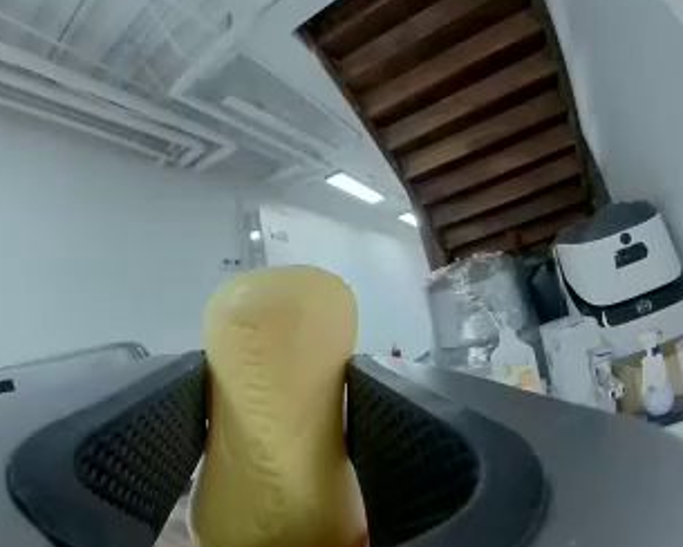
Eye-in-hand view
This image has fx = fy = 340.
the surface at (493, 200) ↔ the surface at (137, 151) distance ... 2.60 metres
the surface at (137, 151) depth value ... 1.95 metres
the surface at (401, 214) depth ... 5.19 metres
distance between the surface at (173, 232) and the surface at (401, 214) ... 3.75 metres
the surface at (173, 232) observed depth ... 2.14 metres
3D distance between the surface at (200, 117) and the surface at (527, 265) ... 2.47 metres
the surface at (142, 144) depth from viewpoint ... 1.86 metres
